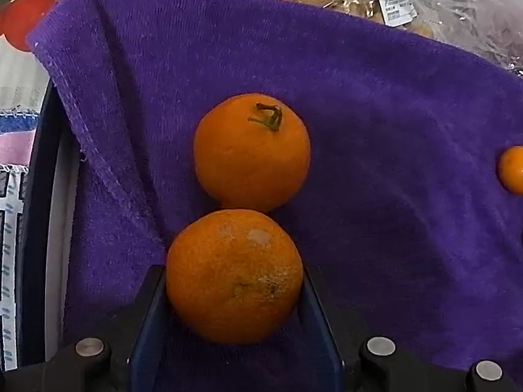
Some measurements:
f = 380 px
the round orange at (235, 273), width ~3.9 centimeters
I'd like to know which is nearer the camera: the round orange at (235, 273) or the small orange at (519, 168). the round orange
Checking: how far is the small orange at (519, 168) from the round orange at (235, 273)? ~20.2 centimeters
